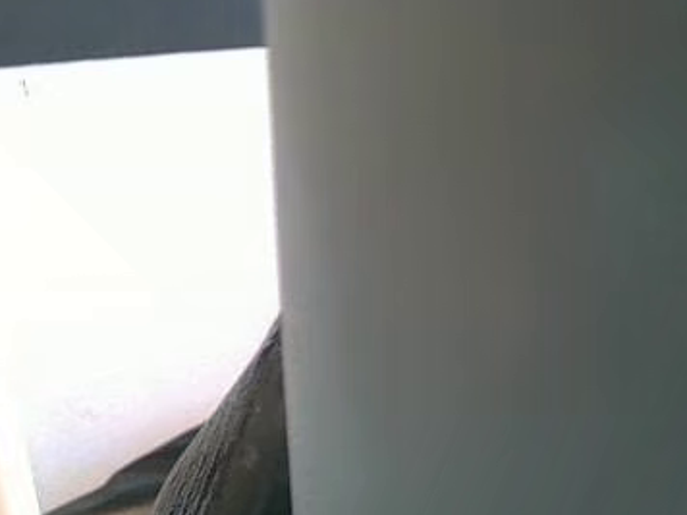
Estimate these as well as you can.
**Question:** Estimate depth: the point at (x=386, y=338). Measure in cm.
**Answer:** The depth of the point at (x=386, y=338) is 5.4 cm.

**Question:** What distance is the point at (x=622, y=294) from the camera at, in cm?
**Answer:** From the lens, the point at (x=622, y=294) is about 4.7 cm away.

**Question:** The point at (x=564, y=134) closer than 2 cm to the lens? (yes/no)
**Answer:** no

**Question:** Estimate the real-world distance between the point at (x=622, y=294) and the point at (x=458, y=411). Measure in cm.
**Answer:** Going straight from the point at (x=622, y=294) to the point at (x=458, y=411) covers 1.4 cm.

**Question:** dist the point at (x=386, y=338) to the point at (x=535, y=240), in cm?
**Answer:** The distance separating the point at (x=386, y=338) and the point at (x=535, y=240) is roughly 1.3 cm.

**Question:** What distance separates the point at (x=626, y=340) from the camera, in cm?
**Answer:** The range from the camera to the point at (x=626, y=340) is 4.8 cm.

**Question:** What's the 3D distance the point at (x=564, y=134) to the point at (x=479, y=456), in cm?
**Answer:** The distance of the point at (x=564, y=134) from the point at (x=479, y=456) is about 2.3 cm.

